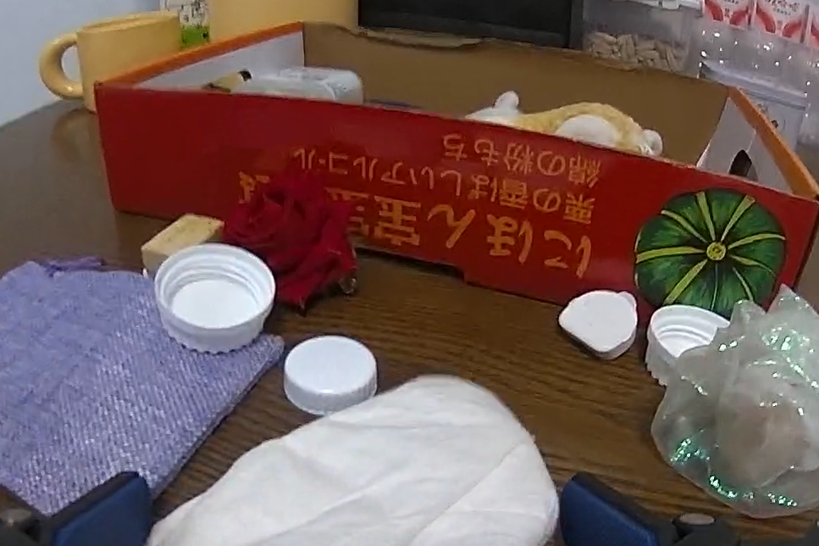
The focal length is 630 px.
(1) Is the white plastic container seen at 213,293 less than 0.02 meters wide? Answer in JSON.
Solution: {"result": false}
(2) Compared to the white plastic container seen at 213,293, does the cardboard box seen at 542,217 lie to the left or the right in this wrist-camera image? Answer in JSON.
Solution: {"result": "right"}
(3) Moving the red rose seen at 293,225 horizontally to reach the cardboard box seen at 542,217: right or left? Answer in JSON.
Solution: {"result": "right"}
